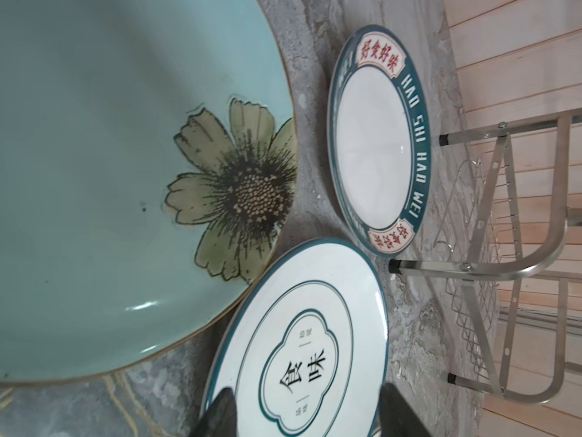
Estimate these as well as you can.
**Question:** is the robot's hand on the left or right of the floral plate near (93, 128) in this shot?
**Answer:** right

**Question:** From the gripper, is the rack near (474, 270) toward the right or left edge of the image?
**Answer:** right

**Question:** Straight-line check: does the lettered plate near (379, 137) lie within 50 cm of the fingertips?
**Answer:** yes

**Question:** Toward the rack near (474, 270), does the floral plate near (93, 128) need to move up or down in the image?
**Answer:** down

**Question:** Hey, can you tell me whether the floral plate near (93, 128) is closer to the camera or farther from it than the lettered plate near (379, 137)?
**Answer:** closer

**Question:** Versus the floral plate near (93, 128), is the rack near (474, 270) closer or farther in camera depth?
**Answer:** farther

